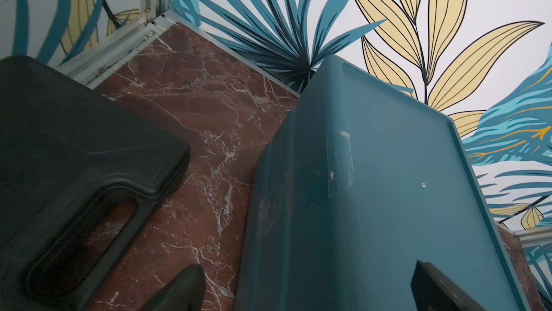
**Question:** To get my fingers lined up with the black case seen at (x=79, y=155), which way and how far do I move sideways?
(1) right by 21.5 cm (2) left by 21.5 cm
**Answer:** (2) left by 21.5 cm

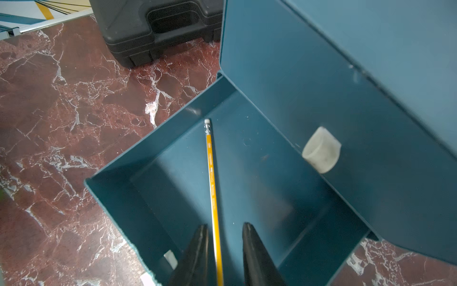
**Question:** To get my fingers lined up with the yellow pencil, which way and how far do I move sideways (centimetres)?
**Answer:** left by 0.9 cm

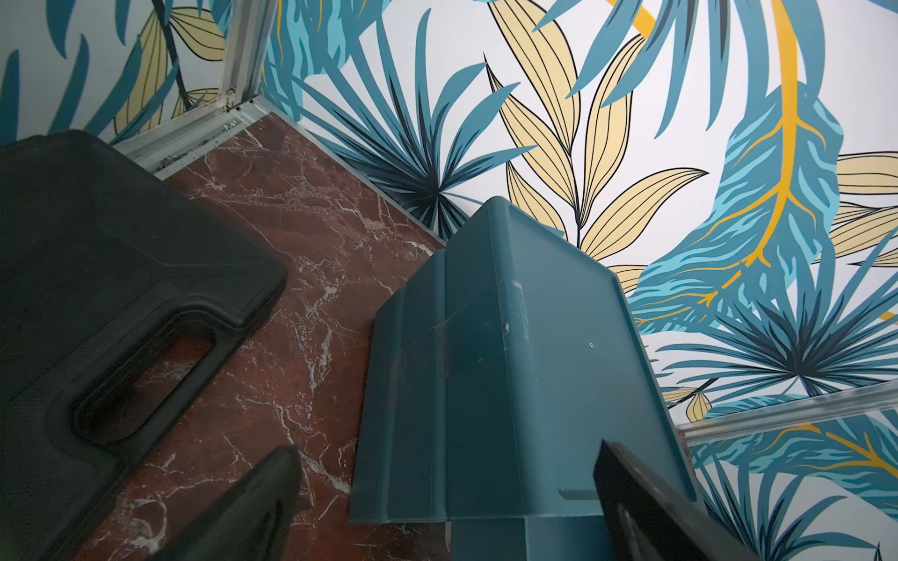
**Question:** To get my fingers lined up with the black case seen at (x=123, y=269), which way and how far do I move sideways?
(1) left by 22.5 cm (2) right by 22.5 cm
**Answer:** (1) left by 22.5 cm

